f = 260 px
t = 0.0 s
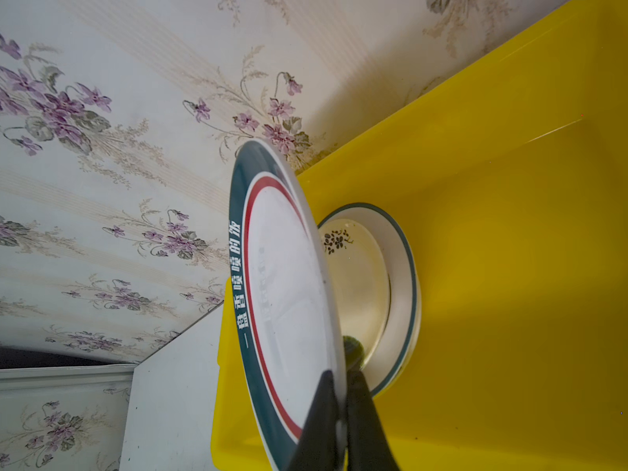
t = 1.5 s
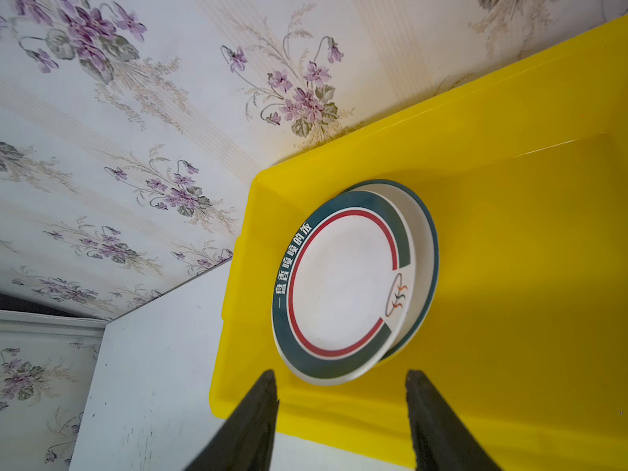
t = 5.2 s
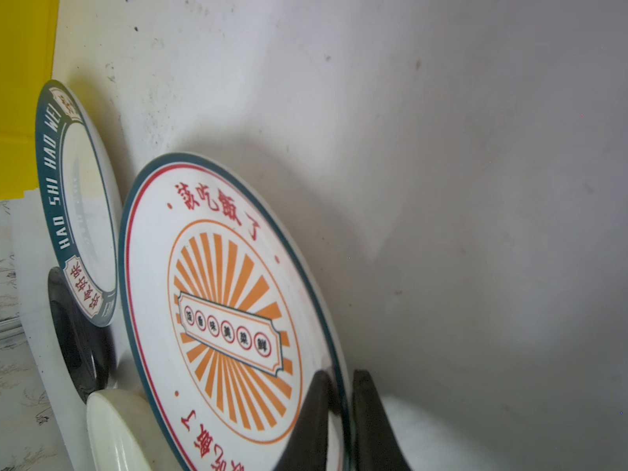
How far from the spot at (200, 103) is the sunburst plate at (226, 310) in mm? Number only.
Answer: 96
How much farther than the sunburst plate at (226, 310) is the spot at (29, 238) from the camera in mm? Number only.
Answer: 351
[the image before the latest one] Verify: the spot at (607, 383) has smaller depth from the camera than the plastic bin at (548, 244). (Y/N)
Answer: Y
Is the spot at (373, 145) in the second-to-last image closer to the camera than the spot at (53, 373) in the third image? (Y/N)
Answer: Y
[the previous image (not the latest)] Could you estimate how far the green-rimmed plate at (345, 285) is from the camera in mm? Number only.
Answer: 256
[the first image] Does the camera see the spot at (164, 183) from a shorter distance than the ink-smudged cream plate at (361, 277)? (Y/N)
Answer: N
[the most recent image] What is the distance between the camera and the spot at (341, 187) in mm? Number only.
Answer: 91
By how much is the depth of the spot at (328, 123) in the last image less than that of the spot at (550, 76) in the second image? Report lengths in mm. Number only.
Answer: 84
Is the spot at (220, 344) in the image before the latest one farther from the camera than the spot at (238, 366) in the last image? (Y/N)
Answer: Y
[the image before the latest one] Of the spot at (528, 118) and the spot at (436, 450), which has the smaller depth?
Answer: spot at (436, 450)
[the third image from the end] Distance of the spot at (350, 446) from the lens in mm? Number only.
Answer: 61
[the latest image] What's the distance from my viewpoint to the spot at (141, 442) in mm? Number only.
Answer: 194
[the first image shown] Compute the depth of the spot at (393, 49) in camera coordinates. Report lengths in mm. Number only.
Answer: 245
